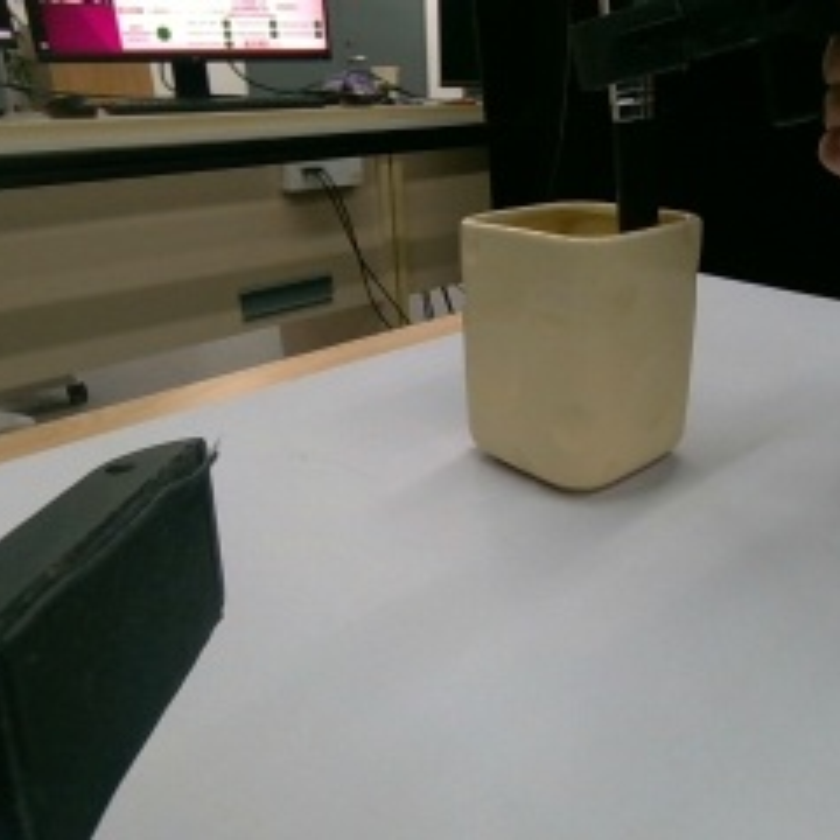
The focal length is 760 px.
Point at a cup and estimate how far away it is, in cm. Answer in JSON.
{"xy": [579, 306], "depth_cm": 28.5}
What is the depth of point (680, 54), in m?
0.267
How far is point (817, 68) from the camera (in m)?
0.277
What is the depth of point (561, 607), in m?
0.256
